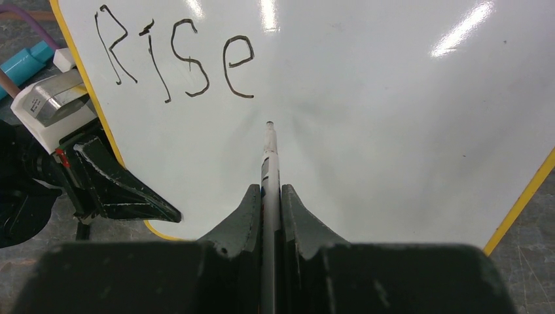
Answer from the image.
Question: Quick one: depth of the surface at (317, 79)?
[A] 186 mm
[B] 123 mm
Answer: A

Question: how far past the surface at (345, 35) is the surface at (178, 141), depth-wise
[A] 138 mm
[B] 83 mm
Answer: B

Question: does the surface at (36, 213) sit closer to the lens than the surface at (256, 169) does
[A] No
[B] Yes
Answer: A

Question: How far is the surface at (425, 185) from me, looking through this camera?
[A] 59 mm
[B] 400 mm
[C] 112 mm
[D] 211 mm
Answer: D

